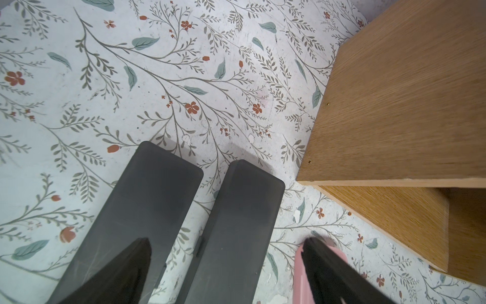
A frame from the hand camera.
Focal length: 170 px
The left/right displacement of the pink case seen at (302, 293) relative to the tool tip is 86 mm right.
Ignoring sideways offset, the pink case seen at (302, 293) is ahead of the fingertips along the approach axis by 46 mm.
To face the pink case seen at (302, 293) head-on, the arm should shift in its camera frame down.
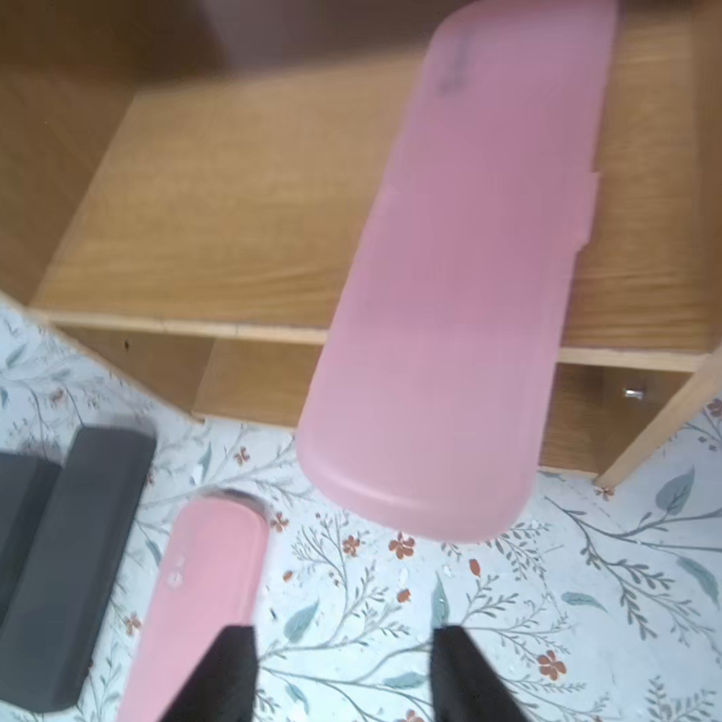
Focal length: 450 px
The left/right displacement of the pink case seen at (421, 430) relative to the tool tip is 23 mm right.
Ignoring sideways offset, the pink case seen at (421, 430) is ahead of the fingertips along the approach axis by 56 mm.
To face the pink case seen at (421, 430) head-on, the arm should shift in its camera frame up.
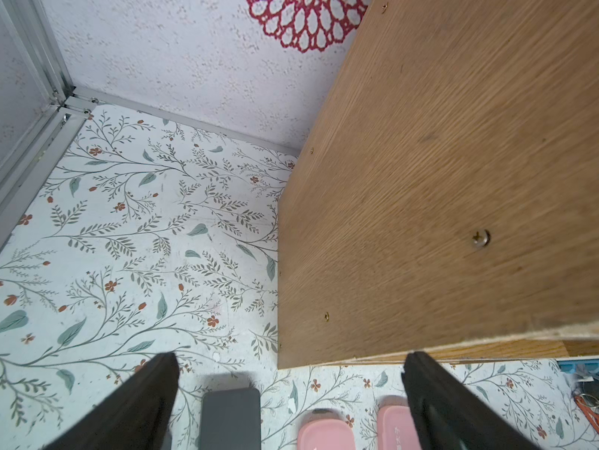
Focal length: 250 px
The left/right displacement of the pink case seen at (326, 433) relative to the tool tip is 37 mm right.
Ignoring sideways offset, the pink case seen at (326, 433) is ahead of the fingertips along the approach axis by 111 mm.
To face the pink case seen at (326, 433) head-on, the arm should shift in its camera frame down.
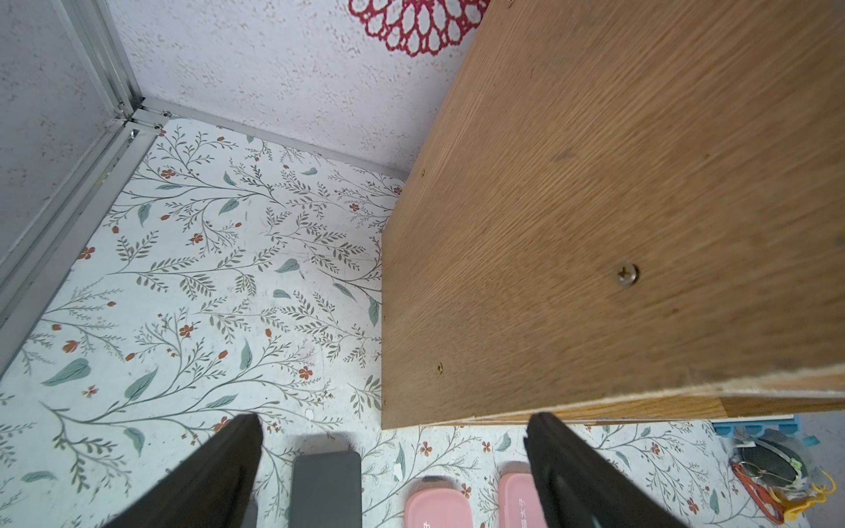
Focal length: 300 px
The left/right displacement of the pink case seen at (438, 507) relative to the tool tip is 39 mm right.
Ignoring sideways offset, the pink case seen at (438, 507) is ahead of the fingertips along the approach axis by 109 mm.
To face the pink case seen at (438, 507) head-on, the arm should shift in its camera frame down.
